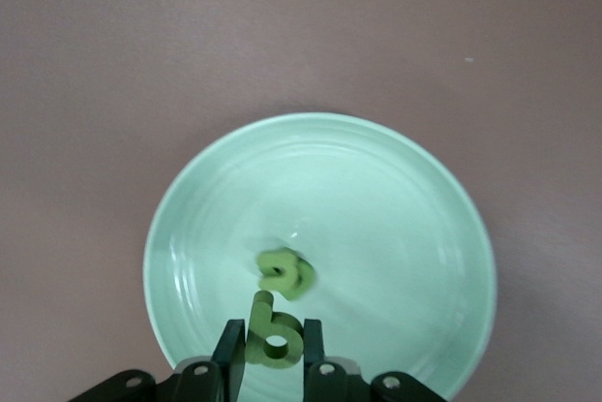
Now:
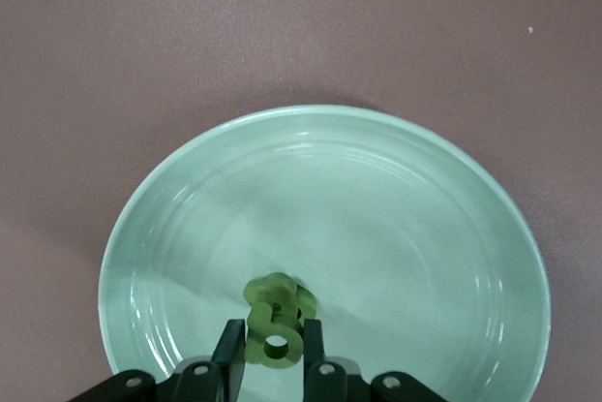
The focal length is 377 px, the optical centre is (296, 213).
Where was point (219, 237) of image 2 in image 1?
[237, 220]
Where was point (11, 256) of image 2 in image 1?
[72, 238]
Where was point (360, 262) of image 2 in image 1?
[348, 238]
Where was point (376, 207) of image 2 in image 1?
[360, 194]
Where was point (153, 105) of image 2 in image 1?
[190, 118]
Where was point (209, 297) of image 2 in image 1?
[228, 270]
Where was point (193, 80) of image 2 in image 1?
[220, 99]
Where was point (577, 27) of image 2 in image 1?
[502, 58]
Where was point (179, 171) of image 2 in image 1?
[209, 164]
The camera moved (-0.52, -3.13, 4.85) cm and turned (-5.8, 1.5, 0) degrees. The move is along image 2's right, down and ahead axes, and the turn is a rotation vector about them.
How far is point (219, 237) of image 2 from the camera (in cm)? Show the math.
In image 1: (237, 220)
Lens distortion: small
Without the rotation = (237, 220) rotated by (5.8, -1.5, 0) degrees = (227, 182)
Shift in y = 182 − 237 = -55 px
Pixels from centre = 182 − 213 = -31 px
Depth = (focal length × move down − pixels from centre × move ahead) / shift = (377 × (-3.13) − (-31) × 4.85) / (-55) = (-1180.01 − (-150.35)) / (-55) = -1029.66 / (-55) = 18.7 cm
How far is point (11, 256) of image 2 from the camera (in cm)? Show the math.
In image 1: (72, 238)
Lens distortion: small
Without the rotation = (72, 238) rotated by (5.8, -1.5, 0) degrees = (59, 200)
Shift in y = 200 − 256 = -56 px
Pixels from centre = 200 − 213 = -13 px
Depth = (focal length × move down − pixels from centre × move ahead) / shift = (377 × (-3.13) − (-13) × 4.85) / (-56) = (-1180.01 − (-63.05)) / (-56) = -1116.96 / (-56) = 19.9 cm
